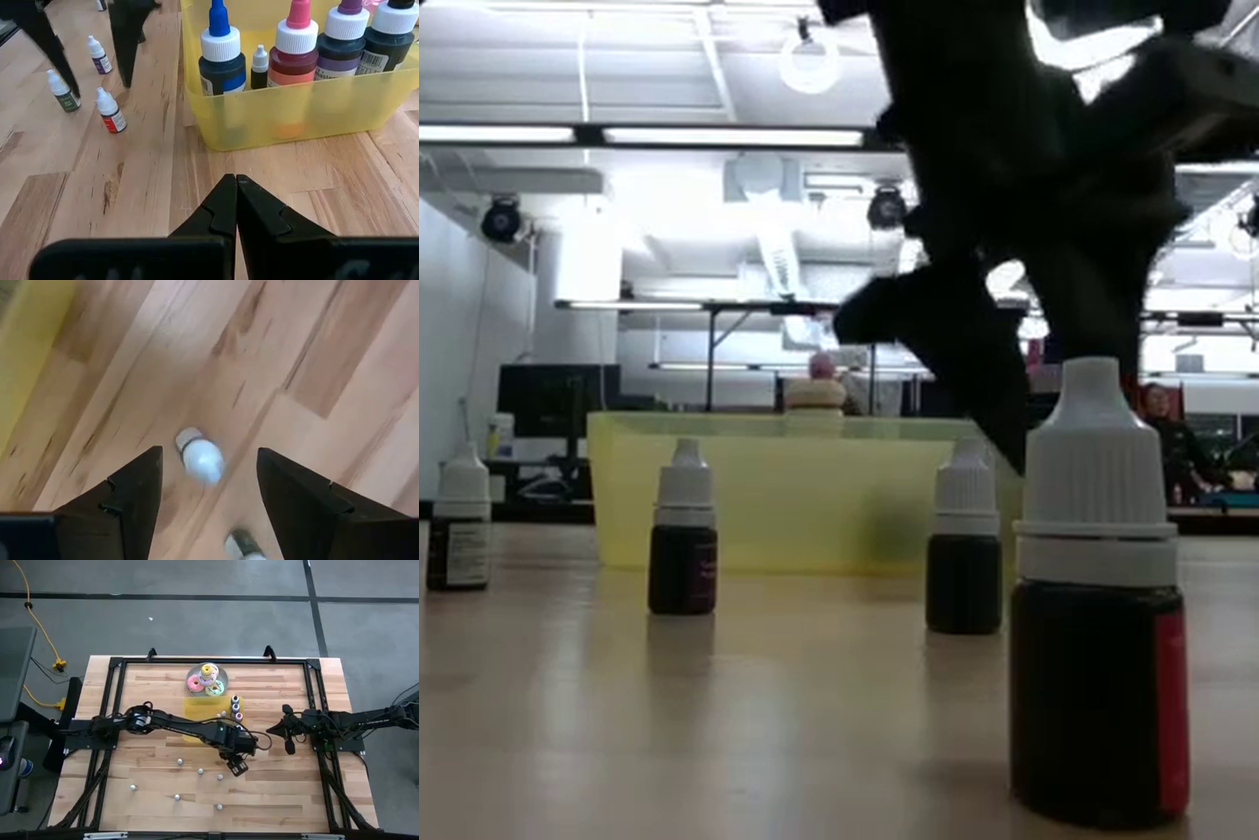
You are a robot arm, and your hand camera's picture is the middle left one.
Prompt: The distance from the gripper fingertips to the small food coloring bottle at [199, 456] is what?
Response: 0.010 m

